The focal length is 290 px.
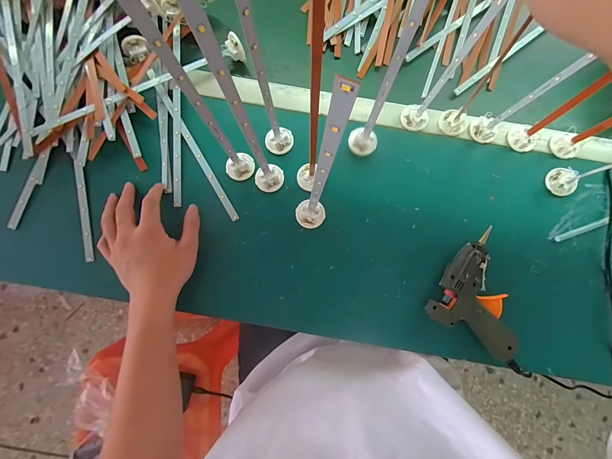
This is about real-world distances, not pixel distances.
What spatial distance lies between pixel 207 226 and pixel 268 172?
0.363ft

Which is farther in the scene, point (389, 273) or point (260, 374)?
point (260, 374)

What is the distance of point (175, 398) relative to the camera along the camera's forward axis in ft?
1.170

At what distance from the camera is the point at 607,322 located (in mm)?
364

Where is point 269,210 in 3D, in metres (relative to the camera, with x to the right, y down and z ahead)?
(-0.050, -0.027, 0.396)

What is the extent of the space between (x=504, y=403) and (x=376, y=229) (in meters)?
1.142

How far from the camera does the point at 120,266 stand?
0.356 m

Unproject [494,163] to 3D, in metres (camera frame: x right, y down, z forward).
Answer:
(0.268, -0.094, 0.395)

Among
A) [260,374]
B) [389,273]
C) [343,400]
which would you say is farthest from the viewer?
[260,374]

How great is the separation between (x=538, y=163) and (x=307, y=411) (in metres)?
0.457

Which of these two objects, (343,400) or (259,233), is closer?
(343,400)

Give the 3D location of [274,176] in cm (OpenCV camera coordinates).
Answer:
(-4.2, -7.2, 38.3)

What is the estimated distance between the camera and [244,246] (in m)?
0.388

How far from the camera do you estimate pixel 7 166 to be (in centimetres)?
42.2

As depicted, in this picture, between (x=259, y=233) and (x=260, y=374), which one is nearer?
(x=259, y=233)

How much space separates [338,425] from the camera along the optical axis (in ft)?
0.981

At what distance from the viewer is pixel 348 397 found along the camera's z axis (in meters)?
0.336

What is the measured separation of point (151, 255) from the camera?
346mm

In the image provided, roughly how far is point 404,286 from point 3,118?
1.997 feet

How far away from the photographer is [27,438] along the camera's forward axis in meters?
1.147

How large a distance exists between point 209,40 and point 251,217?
0.259 meters

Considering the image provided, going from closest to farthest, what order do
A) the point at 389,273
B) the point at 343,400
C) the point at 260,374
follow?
the point at 343,400, the point at 389,273, the point at 260,374

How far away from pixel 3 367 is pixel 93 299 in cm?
42.5
